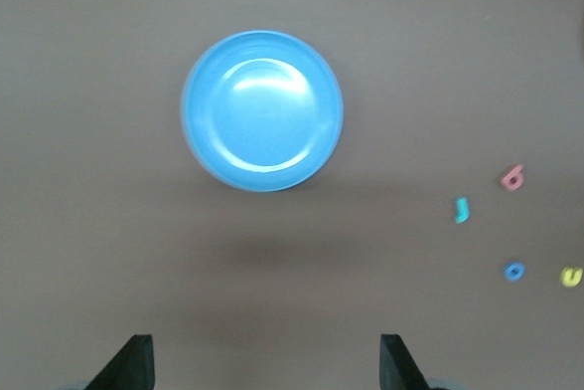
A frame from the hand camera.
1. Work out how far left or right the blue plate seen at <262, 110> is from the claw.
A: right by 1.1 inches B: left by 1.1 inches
B
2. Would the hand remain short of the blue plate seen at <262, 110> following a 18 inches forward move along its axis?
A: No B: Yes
A
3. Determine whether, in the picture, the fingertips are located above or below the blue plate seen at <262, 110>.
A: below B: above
A
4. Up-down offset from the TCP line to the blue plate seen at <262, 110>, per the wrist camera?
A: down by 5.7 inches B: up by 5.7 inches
B
